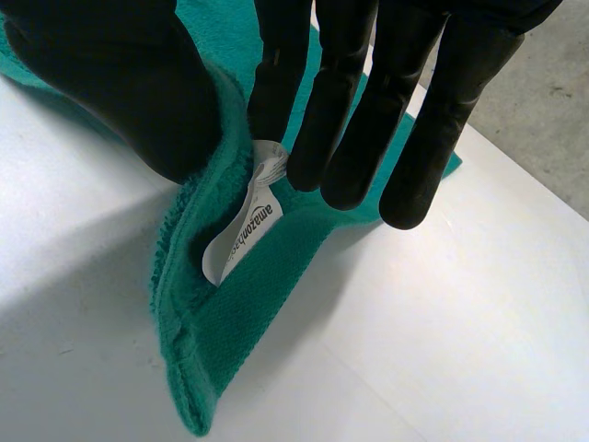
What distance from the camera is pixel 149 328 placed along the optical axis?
0.430 feet

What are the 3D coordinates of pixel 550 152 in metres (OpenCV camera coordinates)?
(0.393, -0.099, 0.543)

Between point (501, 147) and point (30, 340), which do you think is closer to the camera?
point (30, 340)

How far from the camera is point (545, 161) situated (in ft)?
1.807

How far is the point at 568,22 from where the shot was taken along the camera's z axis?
0.475 meters

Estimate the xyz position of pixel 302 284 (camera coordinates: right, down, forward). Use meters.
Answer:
(0.005, 0.032, 0.174)

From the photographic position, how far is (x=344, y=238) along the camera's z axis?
0.209m

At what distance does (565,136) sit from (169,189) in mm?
591

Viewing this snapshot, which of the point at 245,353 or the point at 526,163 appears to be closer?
the point at 245,353

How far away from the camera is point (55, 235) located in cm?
13.3

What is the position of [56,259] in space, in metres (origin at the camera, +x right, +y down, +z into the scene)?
(-0.084, 0.015, 0.129)

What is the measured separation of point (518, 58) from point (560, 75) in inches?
2.38

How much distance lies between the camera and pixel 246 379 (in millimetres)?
136

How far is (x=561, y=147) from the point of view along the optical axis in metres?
0.534

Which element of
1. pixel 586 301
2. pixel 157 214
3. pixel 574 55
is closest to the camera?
pixel 157 214

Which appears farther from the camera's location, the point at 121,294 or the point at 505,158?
the point at 505,158

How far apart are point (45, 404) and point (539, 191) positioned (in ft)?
1.980

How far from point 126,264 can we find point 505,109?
0.594 meters

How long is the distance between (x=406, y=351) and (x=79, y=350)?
5.64 inches

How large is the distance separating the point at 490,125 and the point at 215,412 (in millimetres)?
597

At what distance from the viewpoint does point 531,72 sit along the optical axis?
514 mm

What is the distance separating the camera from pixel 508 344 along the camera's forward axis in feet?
0.732

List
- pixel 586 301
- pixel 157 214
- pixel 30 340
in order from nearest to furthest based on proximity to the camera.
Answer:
pixel 30 340
pixel 157 214
pixel 586 301
